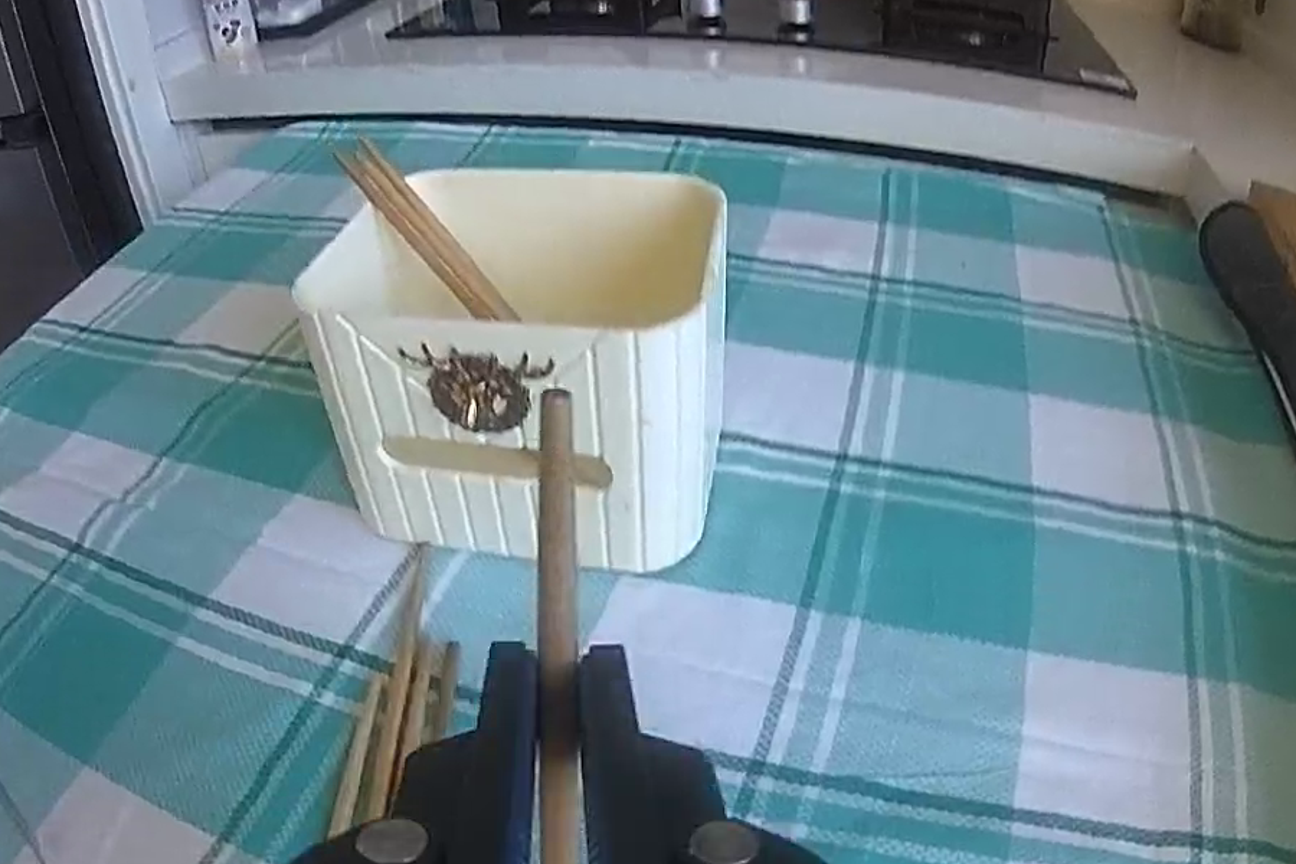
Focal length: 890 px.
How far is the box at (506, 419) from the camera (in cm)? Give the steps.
Physical size: about 17.7 cm
Endpoints: (503, 553), (512, 172)
Size in pixels = sqrt((512 - 503)^2 + (553 - 172)^2) = 381 px
Distance = focal length * physical size / size in pixels = 890 * 17.7 / 381 = 41.3 cm
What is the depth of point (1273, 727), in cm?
26.5
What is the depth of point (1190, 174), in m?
0.567
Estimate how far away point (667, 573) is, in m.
0.378
